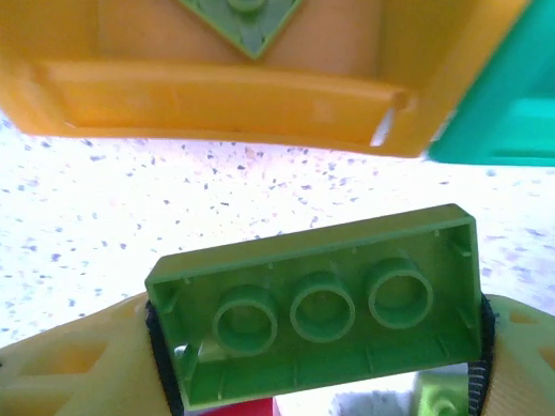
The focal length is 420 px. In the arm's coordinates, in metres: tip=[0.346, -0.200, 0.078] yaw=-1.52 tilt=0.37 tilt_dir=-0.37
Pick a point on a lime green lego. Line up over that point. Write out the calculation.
Lime green lego: pixel (370, 298)
Where the gripper would land: (325, 320)
Offset right in the picture ≈ 0.007 m
Offset up in the picture ≈ 0.012 m
Picture right, in the arm's axes = (cos(yaw), sin(yaw)) = (cos(-1.52), sin(-1.52)) = (0.051, -0.999)
Picture up, in the arm's axes = (-sin(yaw), cos(yaw)) = (0.999, 0.051)
Move = offset right × picture right + offset up × picture up = 0.007 × (0.051, -0.999) + 0.012 × (0.999, 0.051) = (0.012, -0.006) m
Goal = tip + move = (0.346, -0.200) + (0.012, -0.006) = (0.358, -0.206) m
Length of the move = √(0.012² + (-0.006)²) = 0.013 m
Lined up to begin with (within 0.02 m)? 0.013 < 0.02, so yes
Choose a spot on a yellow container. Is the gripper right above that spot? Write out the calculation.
Yellow container: pixel (416, 6)
Where the gripper would land: (325, 320)
Offset right in the picture ≈ 0.031 m
Offset up in the picture ≈ 0.077 m
Picture right, in the arm's axes = (cos(yaw), sin(yaw)) = (cos(-1.52), sin(-1.52)) = (0.051, -0.999)
Picture up, in the arm's axes = (-sin(yaw), cos(yaw)) = (0.999, 0.051)
Move = offset right × picture right + offset up × picture up = 0.031 × (0.051, -0.999) + 0.077 × (0.999, 0.051) = (0.079, -0.027) m
Goal = tip + move = (0.346, -0.200) + (0.079, -0.027) = (0.425, -0.227) m
Length of the move = √(0.079² + (-0.027)²) = 0.083 m
Lined up (within 0.02 m)? 0.083 ≥ 0.02, so no
